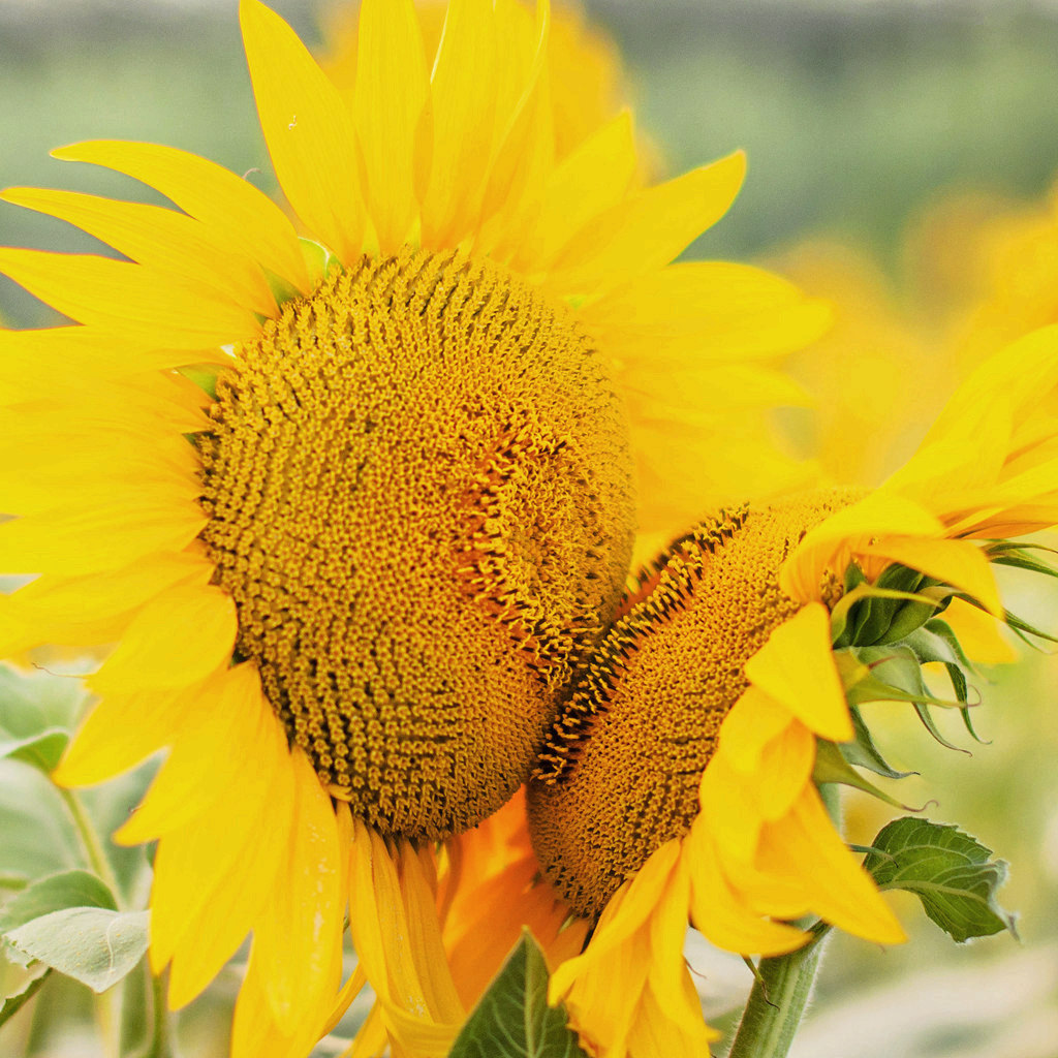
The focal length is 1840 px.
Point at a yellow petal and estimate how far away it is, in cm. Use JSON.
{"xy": [304, 906], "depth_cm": 46.4}
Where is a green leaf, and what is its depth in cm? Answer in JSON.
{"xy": [942, 875], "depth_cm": 44.2}
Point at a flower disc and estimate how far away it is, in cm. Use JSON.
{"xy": [419, 528], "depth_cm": 46.7}
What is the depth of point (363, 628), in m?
0.461
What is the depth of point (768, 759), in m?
0.436
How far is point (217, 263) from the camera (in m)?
0.487
